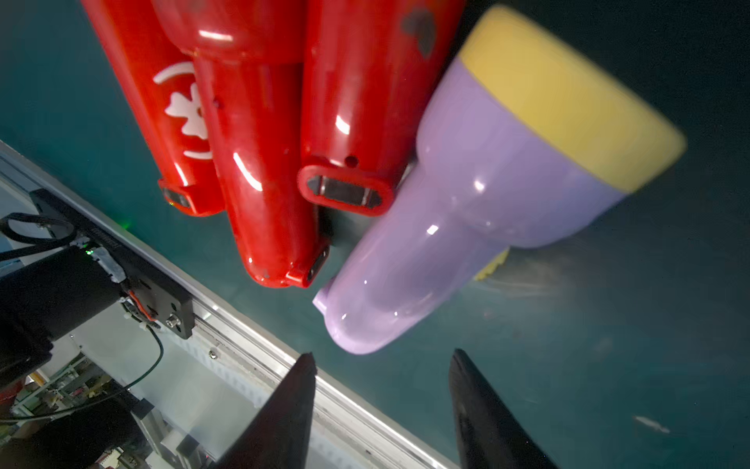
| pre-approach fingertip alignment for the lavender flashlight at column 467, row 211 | 1.7 cm right and 6.3 cm up |
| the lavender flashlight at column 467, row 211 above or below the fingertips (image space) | above |
